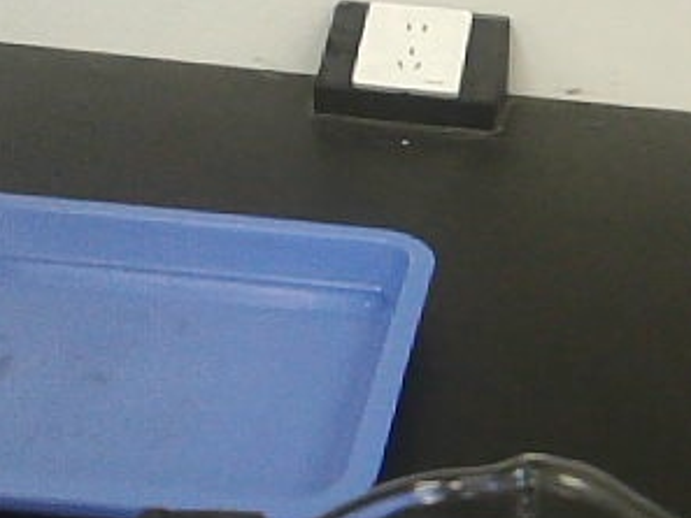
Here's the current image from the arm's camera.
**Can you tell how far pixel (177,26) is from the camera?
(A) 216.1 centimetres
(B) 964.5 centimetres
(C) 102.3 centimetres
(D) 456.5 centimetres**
(C)

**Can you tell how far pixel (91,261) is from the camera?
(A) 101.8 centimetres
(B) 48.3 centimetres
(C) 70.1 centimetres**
(C)

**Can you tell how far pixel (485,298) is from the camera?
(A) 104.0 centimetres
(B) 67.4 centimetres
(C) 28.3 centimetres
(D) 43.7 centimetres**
(B)

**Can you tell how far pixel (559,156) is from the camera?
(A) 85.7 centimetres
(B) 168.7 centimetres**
(A)

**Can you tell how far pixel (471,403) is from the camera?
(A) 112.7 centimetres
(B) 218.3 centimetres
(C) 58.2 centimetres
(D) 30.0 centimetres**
(C)

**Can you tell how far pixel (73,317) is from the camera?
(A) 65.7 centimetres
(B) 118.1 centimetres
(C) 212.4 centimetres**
(A)

